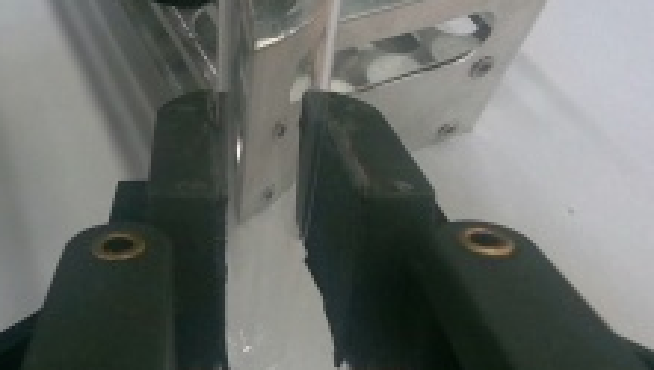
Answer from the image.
Measured from the camera, pixel (451, 324) is 7 cm away.
Of the pair pixel (649, 324) and the test tube at (261, 303), the one farther out is pixel (649, 324).
Of pixel (403, 327) and pixel (90, 291), the one nearer the lens is pixel (90, 291).
The camera depth at pixel (489, 327) is 6 cm.
Measured from the camera, pixel (380, 356) is 9 cm away.
From the viewpoint of this photo, pixel (309, 333) is 19 cm away.
The Euclidean distance from the test tube at (261, 303) to pixel (380, 356) measures 2 cm.
